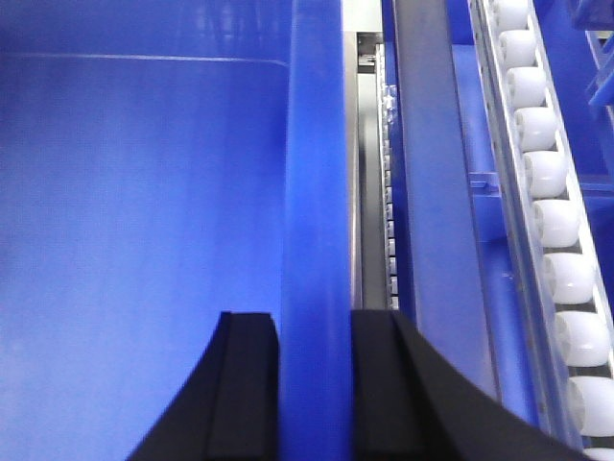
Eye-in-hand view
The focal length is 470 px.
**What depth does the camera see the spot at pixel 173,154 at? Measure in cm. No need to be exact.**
30

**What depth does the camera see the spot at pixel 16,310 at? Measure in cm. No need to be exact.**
27

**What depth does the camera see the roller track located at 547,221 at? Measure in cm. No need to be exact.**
30

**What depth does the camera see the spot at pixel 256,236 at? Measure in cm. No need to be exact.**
28

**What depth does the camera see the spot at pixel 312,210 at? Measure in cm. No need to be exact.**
12

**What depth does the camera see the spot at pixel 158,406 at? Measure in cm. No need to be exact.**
25

